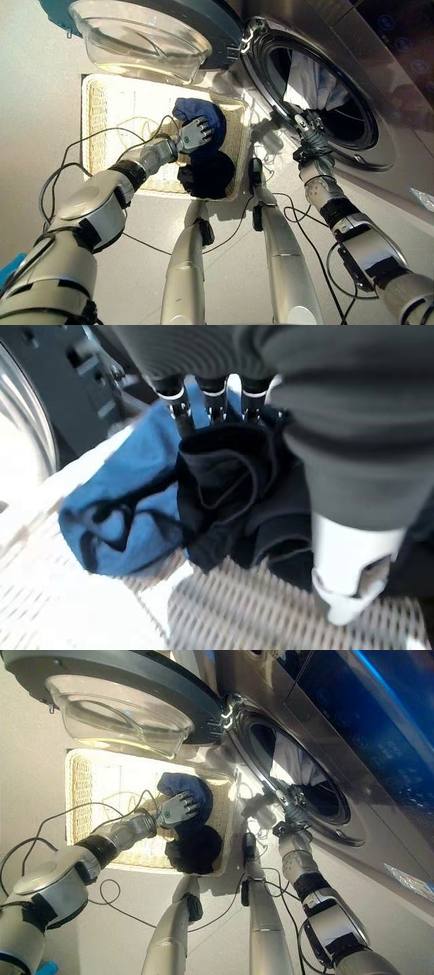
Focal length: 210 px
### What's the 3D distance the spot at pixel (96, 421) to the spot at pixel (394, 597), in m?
0.331 m

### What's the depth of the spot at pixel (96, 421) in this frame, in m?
0.262 m

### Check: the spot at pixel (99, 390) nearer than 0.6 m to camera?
Yes

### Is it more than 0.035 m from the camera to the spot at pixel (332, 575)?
Yes

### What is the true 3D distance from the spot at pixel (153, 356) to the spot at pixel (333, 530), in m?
0.081 m

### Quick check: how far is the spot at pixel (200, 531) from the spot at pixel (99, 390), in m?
0.231 m

